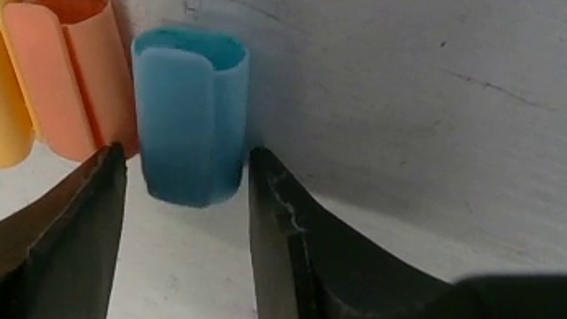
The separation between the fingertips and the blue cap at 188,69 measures 33 millimeters.
